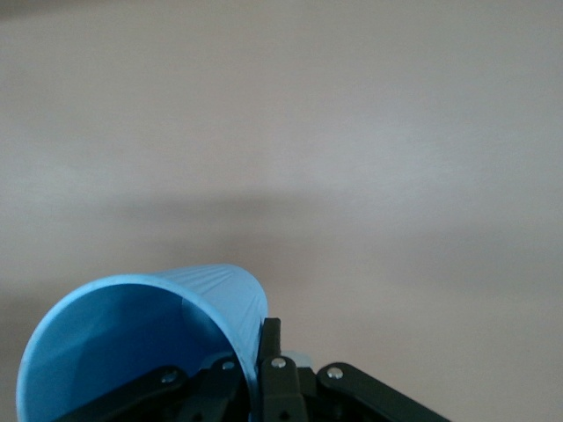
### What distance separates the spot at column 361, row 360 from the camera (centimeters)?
42.6cm.

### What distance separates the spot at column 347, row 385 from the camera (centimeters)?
10.3cm.

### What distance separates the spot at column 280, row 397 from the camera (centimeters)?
9.2cm.

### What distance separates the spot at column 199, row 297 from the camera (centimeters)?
11.5cm.

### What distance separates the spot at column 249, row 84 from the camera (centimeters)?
40.9cm.

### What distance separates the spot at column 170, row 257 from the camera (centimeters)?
43.8cm.

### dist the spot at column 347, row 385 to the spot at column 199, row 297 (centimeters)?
5.5cm.

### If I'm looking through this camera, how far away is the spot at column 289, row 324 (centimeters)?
43.1cm.

